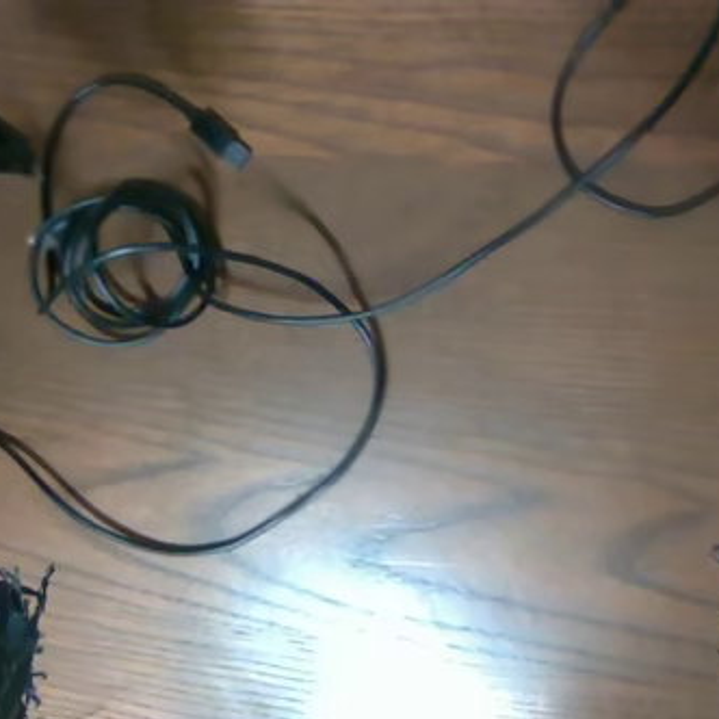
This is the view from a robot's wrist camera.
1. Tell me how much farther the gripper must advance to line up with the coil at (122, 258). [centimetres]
34.8
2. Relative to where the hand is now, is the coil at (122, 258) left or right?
left
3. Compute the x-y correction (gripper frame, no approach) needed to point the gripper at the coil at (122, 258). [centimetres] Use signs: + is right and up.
(-14.9, -3.6)
